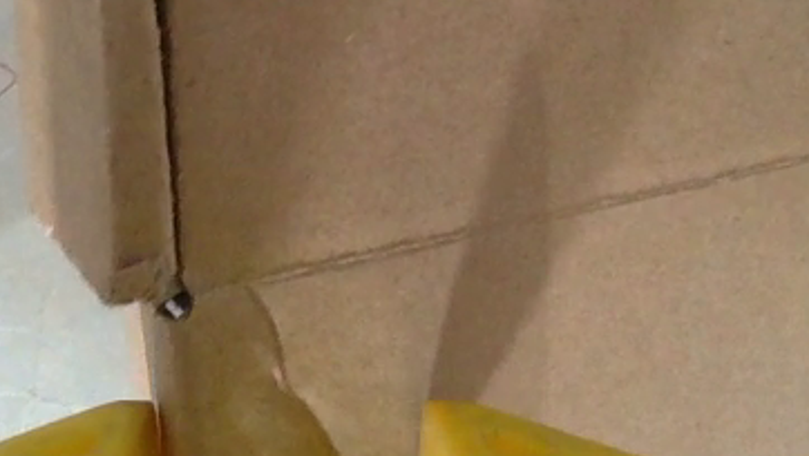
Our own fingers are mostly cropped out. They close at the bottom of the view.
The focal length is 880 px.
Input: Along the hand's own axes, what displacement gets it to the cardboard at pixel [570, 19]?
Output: Right 2.8 cm, up 4.2 cm, forward 1.6 cm
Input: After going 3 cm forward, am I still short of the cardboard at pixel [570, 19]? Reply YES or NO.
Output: NO
